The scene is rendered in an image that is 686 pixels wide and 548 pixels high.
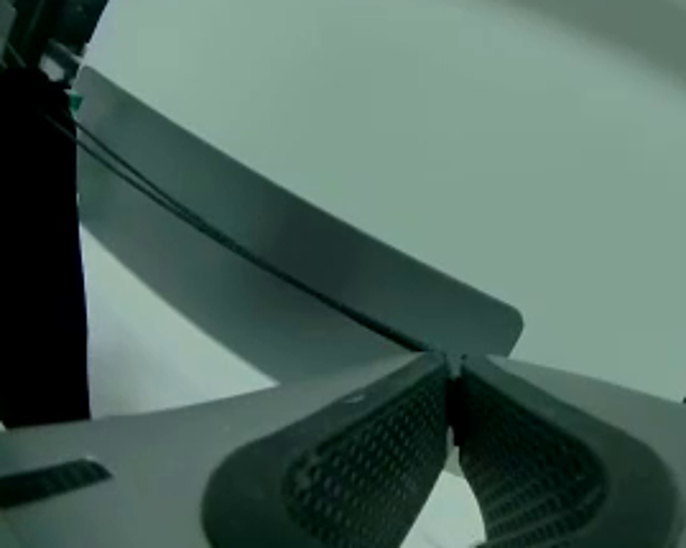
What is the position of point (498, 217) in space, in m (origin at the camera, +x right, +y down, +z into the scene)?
(0.264, -0.090, 0.623)

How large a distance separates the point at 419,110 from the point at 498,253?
0.967 ft

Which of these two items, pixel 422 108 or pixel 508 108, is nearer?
pixel 508 108

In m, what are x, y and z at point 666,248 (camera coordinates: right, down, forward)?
(0.547, -0.013, 0.518)

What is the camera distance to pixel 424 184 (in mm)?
661

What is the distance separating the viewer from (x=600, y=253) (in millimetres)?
567

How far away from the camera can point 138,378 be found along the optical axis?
652 mm

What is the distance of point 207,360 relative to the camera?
0.58m

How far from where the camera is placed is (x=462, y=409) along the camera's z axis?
0.360ft

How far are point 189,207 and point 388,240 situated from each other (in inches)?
13.31

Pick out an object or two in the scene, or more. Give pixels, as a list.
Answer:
- strings (233, 243)
- bag (14, 258)

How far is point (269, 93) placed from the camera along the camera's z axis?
0.75 metres

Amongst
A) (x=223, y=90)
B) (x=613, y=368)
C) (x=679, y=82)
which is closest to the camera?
(x=679, y=82)

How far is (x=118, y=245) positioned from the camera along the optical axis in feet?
2.05

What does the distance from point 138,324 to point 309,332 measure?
304mm

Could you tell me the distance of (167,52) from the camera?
851mm

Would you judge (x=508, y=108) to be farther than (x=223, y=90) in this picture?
No

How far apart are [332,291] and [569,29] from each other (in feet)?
1.94
